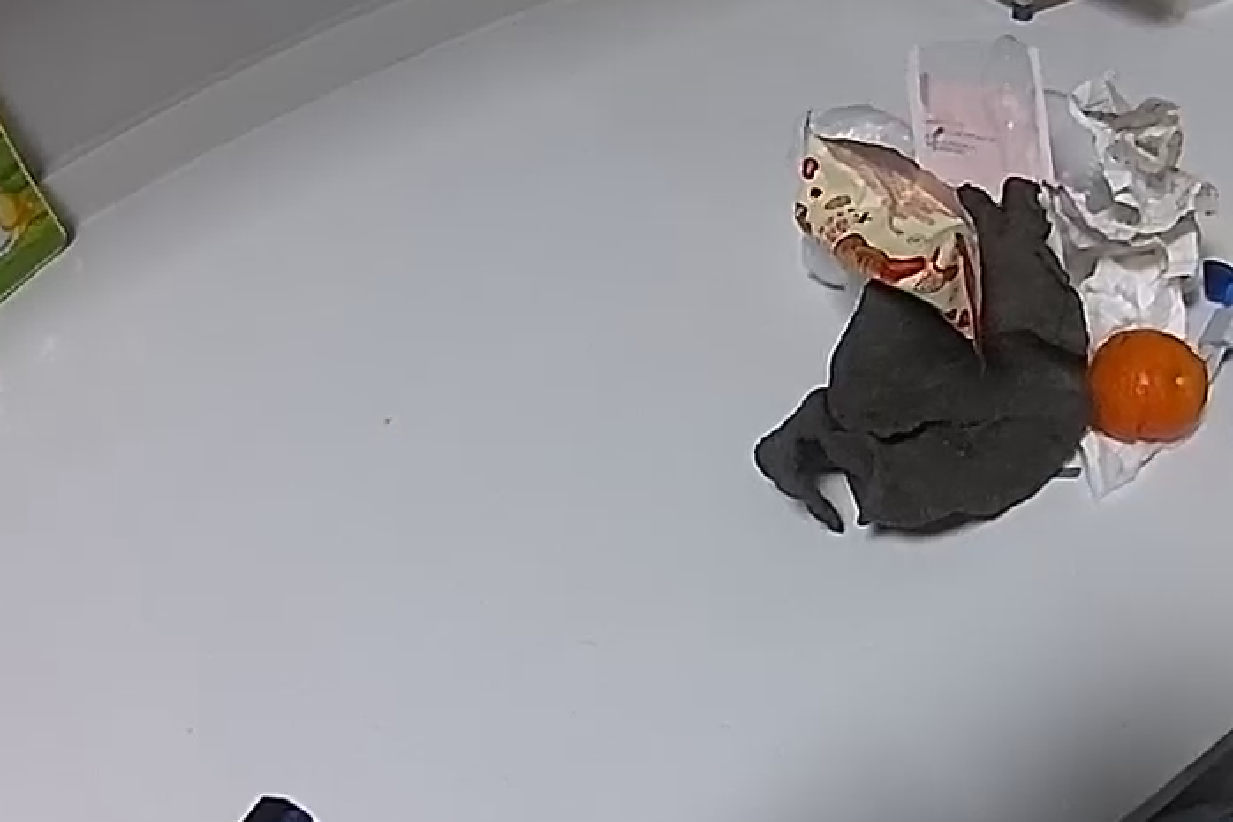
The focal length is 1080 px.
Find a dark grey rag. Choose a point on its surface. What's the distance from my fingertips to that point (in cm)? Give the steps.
Where the fingertips would meet: pixel (761, 788), depth ≈ 13.1 cm
Dark grey rag: pixel (944, 433), depth ≈ 36.5 cm
Ahead = object depth − fingertip depth = 36.5 − 13.1 = 23.4 cm
Right of the fingertips ≈ 6.2 cm
Down from the fingertips ≈ -6.0 cm
Total distance = √(ahead² + right² + down²) = √(23.4² + 6.2² + (-6.0)²) = 24.9 cm
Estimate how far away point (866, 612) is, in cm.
34.1
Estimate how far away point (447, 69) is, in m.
0.588
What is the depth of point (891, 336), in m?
0.354
